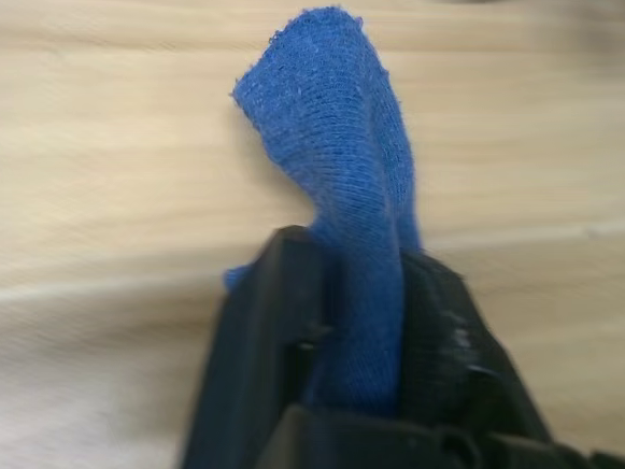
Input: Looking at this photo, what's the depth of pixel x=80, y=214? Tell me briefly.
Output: The z-distance from the camera to pixel x=80, y=214 is 11.3 cm.
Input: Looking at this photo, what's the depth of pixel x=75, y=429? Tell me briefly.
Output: The z-distance from the camera to pixel x=75, y=429 is 9.2 cm.
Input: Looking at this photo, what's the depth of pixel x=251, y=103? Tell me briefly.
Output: The z-distance from the camera to pixel x=251, y=103 is 10.6 cm.
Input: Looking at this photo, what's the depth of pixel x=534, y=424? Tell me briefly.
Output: The z-distance from the camera to pixel x=534, y=424 is 6.1 cm.
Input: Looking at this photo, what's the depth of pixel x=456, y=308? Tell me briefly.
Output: The z-distance from the camera to pixel x=456, y=308 is 7.2 cm.
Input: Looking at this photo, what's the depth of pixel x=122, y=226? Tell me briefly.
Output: The z-distance from the camera to pixel x=122, y=226 is 11.3 cm.
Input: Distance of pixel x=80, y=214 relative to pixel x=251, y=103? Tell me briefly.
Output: Pixel x=80, y=214 lies at a distance from pixel x=251, y=103 of about 5.5 cm.
